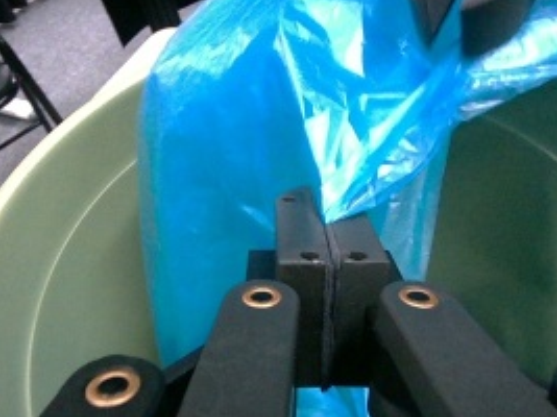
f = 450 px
Prompt: what depth is the bag at (x=247, y=149) at
In centimetres, please.
Response: 11.9

Prompt: Depth comparison between pixel (x=90, y=217) and pixel (x=57, y=359): which is farther?
Response: pixel (x=90, y=217)

Prompt: From where this photo was taken, how far away is pixel (x=13, y=342) in centimetres?
Response: 14.1

Prompt: How far back from the lens is pixel (x=533, y=149) in centimetres?
Response: 16.7

